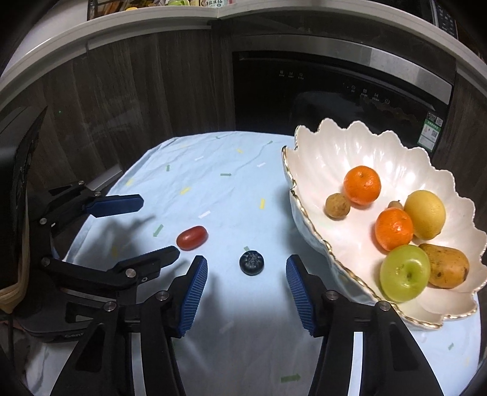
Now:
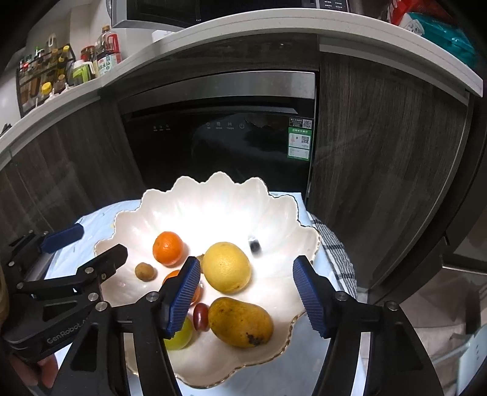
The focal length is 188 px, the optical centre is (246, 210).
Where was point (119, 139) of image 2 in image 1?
[220, 77]
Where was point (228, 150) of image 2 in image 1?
[364, 119]
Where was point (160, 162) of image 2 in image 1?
[272, 111]
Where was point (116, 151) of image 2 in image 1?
[214, 88]
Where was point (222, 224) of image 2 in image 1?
[390, 180]
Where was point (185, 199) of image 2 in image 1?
[359, 144]
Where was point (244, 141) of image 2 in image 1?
[384, 116]
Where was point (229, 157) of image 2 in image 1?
hidden
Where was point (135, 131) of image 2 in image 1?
[248, 72]
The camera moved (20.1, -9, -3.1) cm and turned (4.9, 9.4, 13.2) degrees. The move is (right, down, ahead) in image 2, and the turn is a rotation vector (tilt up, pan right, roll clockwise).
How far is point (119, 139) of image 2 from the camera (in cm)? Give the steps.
In image 1: (220, 77)
Lens distortion: too large to triangulate
Depth by eye ~ 52.4 cm
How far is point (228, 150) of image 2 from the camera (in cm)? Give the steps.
In image 1: (364, 119)
Lens distortion: too large to triangulate
Depth by eye ~ 41.3 cm
